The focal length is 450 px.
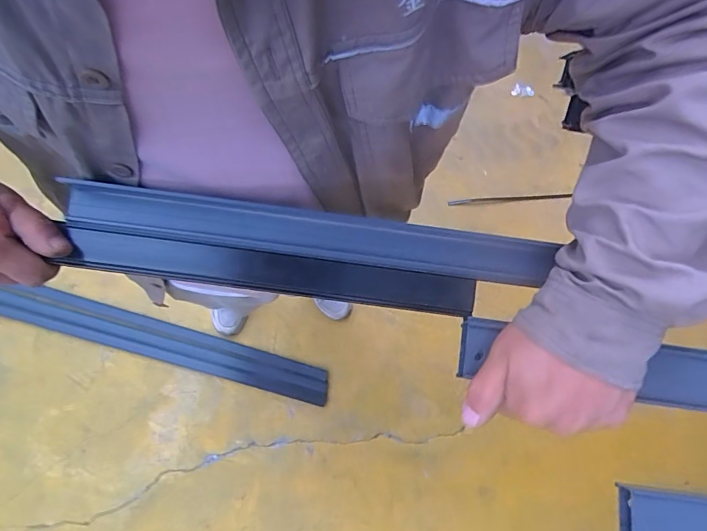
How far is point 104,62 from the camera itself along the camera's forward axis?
24.4cm

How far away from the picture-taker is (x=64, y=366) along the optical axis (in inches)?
53.94

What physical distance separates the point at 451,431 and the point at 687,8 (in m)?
1.283

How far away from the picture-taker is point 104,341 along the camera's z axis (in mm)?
1369

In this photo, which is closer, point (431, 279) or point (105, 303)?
point (431, 279)

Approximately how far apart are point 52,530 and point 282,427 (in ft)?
2.310

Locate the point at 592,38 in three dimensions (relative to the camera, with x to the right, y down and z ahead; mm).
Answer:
(158, -150, 297)

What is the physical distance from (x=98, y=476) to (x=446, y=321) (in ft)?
3.675

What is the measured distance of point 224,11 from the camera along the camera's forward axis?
21.9cm

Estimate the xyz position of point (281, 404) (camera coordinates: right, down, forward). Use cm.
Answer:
(-21.9, 42.0, 136.0)

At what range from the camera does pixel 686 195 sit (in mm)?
278

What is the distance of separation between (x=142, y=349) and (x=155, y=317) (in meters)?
0.104

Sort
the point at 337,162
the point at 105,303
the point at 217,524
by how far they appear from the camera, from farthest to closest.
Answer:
the point at 105,303 → the point at 217,524 → the point at 337,162

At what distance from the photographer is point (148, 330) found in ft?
4.639

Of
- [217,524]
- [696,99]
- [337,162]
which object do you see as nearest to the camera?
[696,99]

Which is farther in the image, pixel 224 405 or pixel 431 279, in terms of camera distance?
pixel 224 405

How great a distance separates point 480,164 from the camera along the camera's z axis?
160.8cm

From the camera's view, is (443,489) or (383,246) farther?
(443,489)

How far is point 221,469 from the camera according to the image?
1.306 metres

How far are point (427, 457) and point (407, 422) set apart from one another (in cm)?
11.5

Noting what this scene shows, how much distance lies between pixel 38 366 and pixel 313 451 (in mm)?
878

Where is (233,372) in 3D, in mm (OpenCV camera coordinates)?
(-372, 331, 1395)

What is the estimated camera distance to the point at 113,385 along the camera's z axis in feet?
4.467
